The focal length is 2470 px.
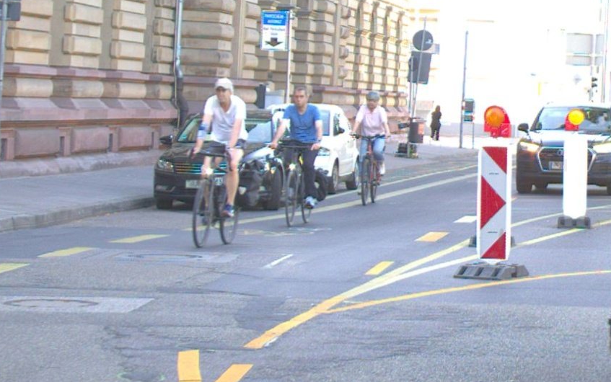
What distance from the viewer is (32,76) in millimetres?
38040

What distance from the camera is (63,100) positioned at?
128 ft

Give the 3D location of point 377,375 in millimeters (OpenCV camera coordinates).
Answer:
(407, 1032, 13899)

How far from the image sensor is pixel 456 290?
20167 mm

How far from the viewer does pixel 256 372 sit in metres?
13.9

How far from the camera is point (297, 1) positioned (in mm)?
56763

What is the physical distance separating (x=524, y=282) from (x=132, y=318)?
18.1 ft

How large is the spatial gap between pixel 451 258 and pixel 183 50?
24.7 meters

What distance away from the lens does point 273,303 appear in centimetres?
1825

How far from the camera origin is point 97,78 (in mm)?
41594

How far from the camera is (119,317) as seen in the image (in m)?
16.7

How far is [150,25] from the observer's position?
45.5m

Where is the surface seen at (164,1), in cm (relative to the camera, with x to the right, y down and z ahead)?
(-265, -353, 4658)

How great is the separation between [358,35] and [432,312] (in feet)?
157

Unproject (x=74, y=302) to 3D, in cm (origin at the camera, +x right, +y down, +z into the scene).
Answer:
(-167, 80, 1801)
